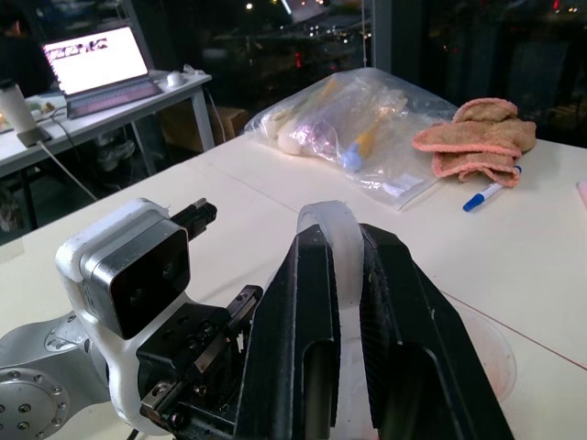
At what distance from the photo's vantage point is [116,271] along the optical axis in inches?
5.19

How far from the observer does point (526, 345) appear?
1.021ft

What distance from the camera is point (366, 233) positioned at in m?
0.087

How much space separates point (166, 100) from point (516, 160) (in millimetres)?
1108

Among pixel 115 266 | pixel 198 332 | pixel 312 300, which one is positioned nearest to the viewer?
pixel 312 300

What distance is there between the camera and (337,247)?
83mm

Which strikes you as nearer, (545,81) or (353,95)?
(353,95)

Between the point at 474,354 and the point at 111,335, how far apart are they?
15.2cm

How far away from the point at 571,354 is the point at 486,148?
0.971ft

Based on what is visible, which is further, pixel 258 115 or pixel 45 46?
pixel 45 46

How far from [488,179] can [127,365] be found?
52.7cm

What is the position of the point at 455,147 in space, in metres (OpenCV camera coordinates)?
(0.238, -0.103, 0.519)

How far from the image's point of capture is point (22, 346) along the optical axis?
0.664 ft

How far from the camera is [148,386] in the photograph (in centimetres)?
17.1

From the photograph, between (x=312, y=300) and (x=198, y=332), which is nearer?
(x=312, y=300)

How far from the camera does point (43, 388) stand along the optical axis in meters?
0.199

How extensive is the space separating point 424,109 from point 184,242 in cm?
60.0

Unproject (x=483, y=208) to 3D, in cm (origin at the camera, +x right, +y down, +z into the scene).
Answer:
(25.6, -1.4, 47.5)

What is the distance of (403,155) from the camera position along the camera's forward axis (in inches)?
23.13

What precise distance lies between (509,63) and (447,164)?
62.3 centimetres

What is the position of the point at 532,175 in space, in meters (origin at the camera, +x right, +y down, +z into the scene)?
(0.347, -0.062, 0.513)

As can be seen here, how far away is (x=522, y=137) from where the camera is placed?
54.5cm

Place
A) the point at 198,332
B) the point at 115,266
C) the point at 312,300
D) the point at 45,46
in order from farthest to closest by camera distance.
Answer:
1. the point at 45,46
2. the point at 198,332
3. the point at 115,266
4. the point at 312,300
